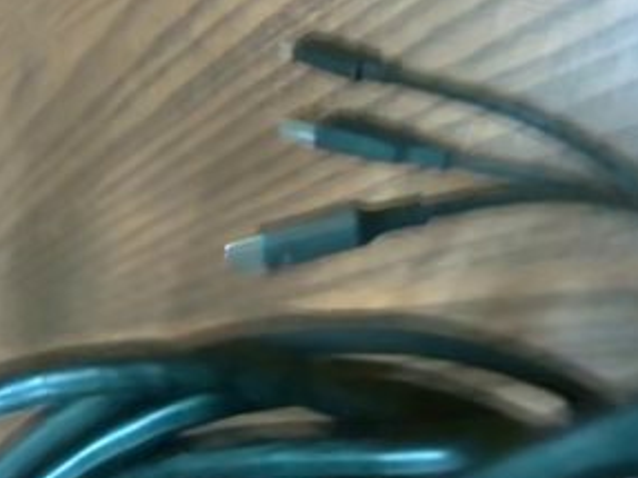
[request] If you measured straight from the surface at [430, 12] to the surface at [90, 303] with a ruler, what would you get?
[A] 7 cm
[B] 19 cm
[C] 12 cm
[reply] B
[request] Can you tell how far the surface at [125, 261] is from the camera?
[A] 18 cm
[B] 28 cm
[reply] B
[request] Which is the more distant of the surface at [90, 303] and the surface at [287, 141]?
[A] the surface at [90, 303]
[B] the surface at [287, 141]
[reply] A
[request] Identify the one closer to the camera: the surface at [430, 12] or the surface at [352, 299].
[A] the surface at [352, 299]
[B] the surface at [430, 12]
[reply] B
